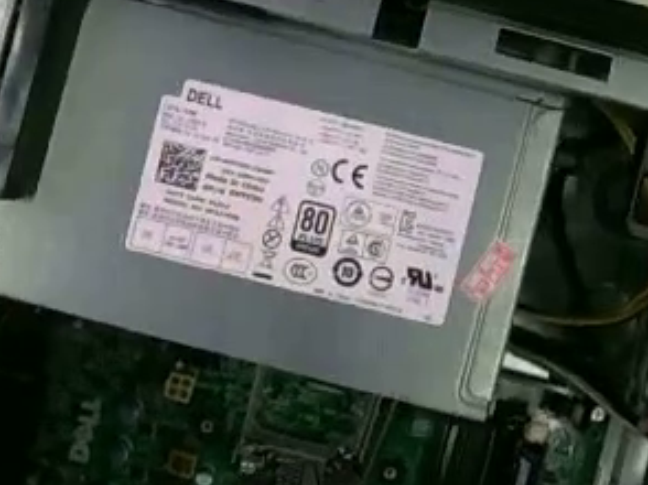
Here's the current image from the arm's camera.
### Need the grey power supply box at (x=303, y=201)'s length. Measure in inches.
It's 4.7 inches long.

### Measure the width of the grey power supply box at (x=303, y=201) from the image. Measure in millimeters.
I'd estimate 80 millimeters.

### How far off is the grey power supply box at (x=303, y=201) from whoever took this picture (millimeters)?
About 213 millimeters from the camera.

